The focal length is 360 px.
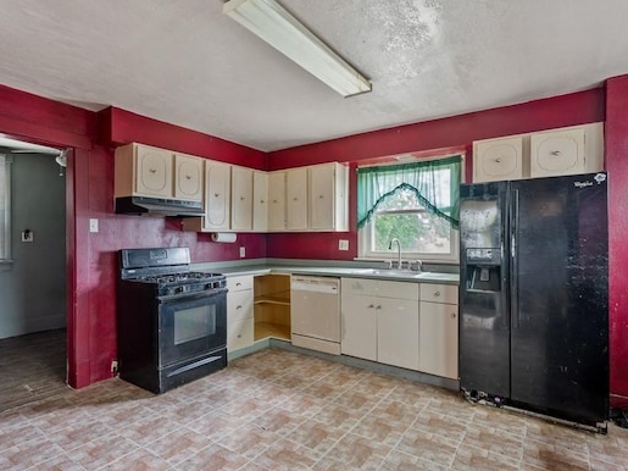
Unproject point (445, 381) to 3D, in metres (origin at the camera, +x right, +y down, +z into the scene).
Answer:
(1.12, 1.26, 3.19)

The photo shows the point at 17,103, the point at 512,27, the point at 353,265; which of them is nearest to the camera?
the point at 512,27

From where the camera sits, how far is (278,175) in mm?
4591

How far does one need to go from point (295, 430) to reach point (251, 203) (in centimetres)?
274

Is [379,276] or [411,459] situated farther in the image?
[379,276]

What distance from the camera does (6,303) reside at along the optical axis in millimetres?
4297

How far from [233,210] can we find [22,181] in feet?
9.78

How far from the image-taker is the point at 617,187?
2.80 metres

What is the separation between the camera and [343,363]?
3709 millimetres

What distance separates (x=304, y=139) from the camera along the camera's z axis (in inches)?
170

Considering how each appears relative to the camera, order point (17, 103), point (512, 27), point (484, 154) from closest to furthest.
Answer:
point (512, 27), point (17, 103), point (484, 154)

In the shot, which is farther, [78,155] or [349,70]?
[78,155]

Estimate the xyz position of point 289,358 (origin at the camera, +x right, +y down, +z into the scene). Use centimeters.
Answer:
(-28, 133, 384)

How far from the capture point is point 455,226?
3.70 meters

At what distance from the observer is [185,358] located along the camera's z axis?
3.06 metres

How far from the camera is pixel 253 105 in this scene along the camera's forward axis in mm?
3155

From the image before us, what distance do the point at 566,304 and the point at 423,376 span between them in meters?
1.27

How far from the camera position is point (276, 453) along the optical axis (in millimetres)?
2140

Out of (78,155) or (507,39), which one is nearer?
(507,39)

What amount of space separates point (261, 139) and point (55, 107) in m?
2.11

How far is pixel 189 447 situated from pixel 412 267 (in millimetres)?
2679

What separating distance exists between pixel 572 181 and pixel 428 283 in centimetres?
127

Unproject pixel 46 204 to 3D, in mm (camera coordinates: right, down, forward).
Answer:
(-3752, -437, 4682)
